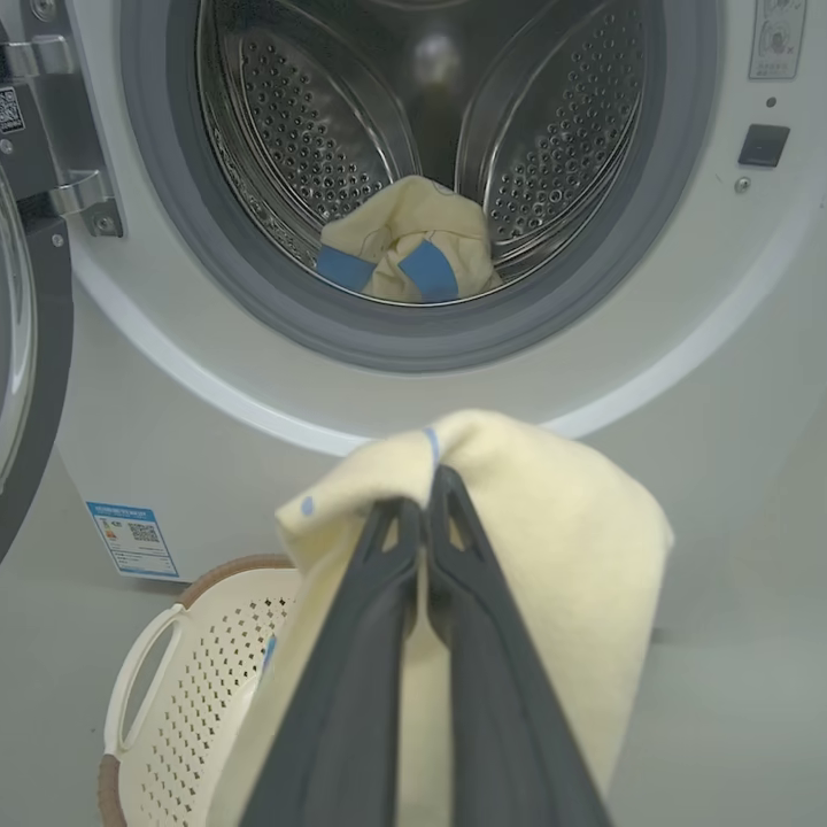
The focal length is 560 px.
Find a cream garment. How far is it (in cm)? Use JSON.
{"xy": [403, 254], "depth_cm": 47.2}
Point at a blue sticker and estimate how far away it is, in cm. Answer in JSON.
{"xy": [128, 526], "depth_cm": 53.8}
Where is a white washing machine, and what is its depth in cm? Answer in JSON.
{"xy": [40, 179], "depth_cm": 30.8}
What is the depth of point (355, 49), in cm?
57.6
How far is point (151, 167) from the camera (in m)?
0.347
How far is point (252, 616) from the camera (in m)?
0.500
